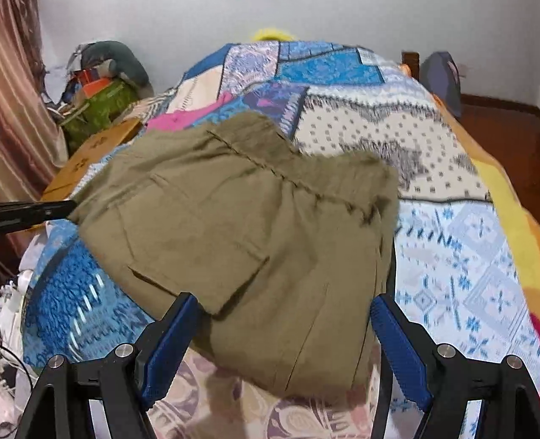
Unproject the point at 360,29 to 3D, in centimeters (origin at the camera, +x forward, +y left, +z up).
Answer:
(118.2, -51.0, 113.0)

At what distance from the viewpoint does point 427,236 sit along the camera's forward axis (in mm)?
192

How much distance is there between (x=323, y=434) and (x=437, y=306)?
0.12 metres

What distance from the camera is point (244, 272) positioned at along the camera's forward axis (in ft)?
0.43

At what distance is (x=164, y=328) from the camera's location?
3.28 inches

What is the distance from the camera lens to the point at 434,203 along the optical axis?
0.719ft

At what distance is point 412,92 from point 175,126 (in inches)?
20.82

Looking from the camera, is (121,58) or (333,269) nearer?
(333,269)

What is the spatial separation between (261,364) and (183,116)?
65.5cm

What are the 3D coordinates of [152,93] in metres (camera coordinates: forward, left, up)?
(1.622, 0.863, 0.924)

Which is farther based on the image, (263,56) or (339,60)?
(263,56)

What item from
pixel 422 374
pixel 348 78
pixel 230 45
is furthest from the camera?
pixel 230 45

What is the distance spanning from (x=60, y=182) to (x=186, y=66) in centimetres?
119.8

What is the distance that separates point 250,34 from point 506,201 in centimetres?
159.8

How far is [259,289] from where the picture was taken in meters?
0.13

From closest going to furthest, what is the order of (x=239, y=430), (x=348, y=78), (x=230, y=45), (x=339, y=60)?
(x=239, y=430)
(x=348, y=78)
(x=339, y=60)
(x=230, y=45)

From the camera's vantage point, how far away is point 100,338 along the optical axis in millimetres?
131

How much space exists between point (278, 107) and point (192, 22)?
1.47 metres

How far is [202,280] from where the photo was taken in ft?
0.43

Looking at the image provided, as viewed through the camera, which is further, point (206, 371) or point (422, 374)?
point (206, 371)

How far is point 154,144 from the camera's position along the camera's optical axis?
0.21 meters

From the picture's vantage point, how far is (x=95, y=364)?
0.06m

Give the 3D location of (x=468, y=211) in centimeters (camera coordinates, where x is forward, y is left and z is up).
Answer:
(19.9, -19.0, 1.0)
